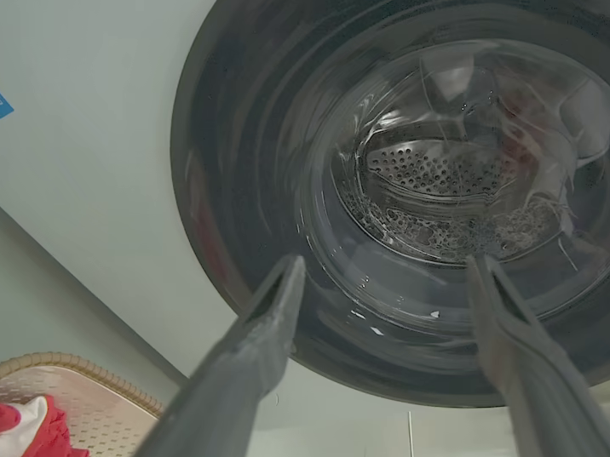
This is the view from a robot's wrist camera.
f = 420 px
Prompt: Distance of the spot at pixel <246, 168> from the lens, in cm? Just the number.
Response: 33.5

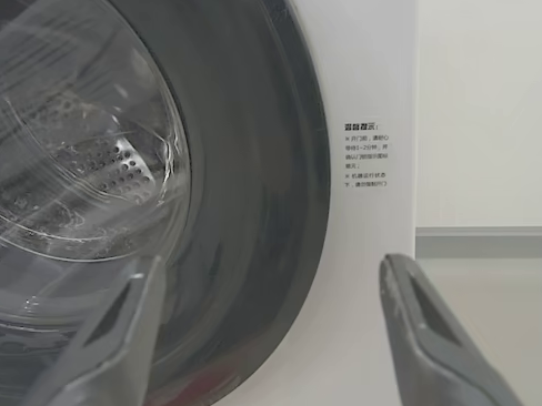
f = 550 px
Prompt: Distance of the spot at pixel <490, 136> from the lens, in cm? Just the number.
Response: 93.9

